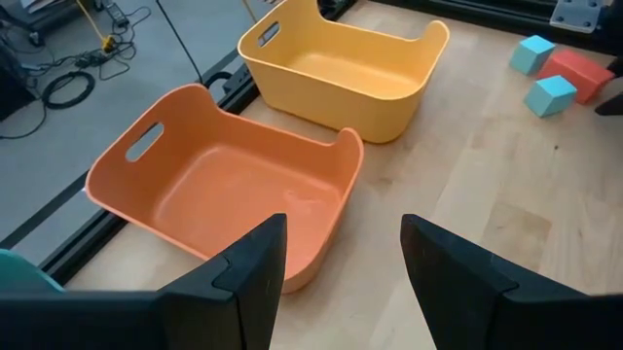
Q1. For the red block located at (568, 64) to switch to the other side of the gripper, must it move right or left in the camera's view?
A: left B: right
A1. A

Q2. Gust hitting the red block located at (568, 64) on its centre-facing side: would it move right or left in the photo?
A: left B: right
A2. B

